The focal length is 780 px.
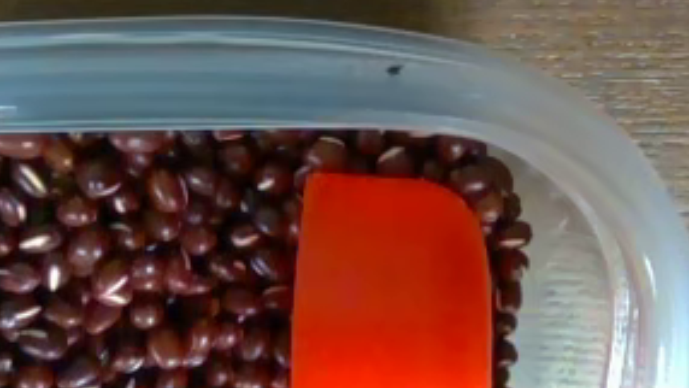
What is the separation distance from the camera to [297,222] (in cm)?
12.9

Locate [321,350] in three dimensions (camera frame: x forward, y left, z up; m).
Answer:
(0.106, 0.003, -0.022)

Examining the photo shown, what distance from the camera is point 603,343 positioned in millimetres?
186

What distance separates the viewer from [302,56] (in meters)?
0.091

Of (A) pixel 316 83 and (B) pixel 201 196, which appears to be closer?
(A) pixel 316 83

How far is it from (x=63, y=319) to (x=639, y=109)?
123mm

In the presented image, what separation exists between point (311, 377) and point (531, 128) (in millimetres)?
44

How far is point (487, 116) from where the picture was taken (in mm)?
93

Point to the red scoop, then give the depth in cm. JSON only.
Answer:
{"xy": [386, 350], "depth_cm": 10.7}

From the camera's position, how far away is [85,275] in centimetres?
12.3

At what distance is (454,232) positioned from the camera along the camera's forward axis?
4.62 inches

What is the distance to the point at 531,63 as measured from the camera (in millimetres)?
167

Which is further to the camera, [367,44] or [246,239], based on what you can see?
[246,239]

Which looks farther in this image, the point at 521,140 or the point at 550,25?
the point at 550,25

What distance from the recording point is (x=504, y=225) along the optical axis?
0.141 m

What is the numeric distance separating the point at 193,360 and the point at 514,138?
67 mm

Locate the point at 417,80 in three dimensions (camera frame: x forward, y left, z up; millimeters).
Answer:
(91, -8, 13)

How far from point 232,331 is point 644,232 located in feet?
0.224

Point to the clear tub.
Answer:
(654,328)
